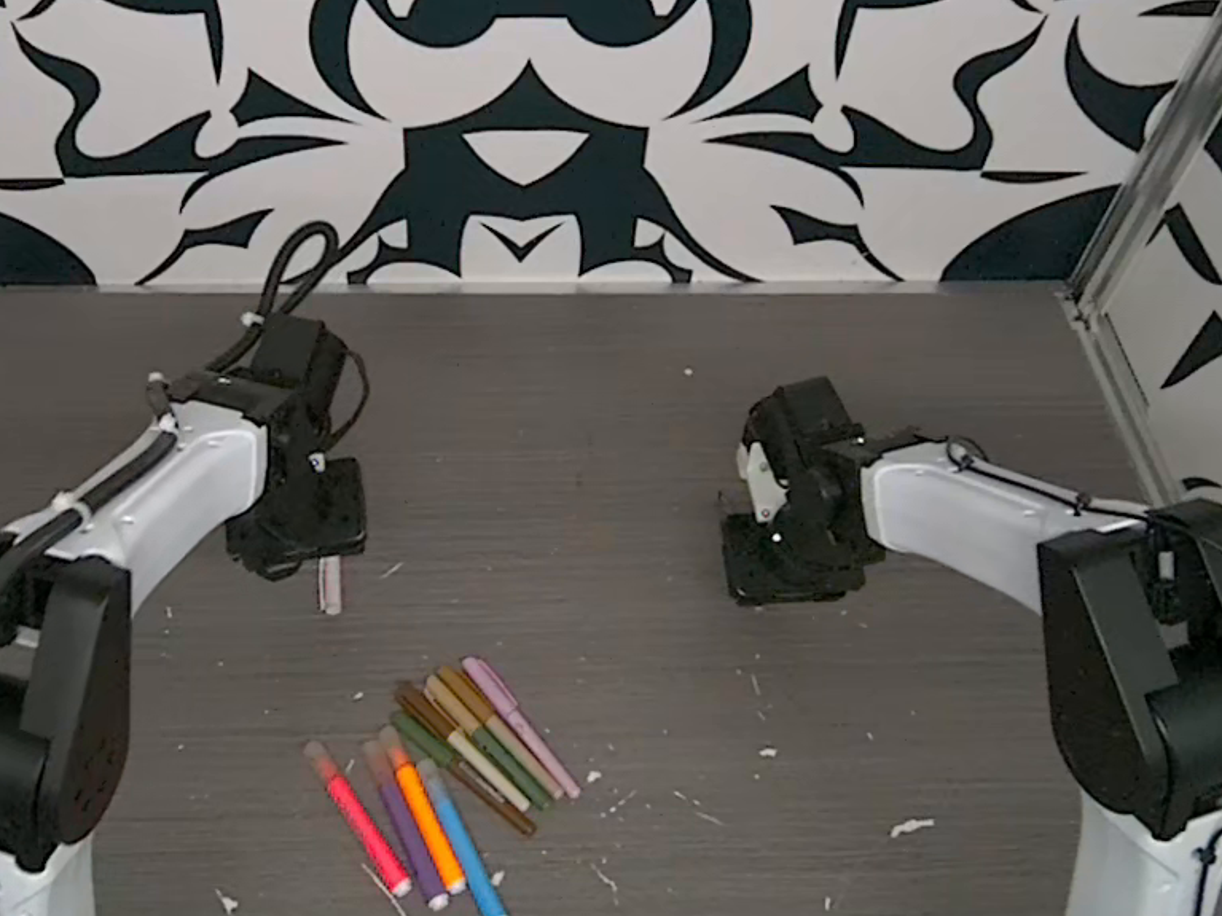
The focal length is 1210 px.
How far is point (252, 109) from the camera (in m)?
1.111
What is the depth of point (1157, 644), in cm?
53.7
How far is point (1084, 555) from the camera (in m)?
0.546
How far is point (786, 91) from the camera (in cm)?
110.7
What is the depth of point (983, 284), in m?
1.263
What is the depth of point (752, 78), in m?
1.091
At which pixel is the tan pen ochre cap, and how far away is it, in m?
(445, 671), 0.955 m
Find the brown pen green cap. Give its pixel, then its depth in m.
(432, 749), 0.915 m
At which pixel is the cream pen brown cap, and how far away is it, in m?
(408, 695), 0.943 m
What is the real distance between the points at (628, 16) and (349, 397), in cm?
45.2
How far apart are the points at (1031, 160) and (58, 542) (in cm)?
99.7
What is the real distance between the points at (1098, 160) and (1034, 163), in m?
0.055
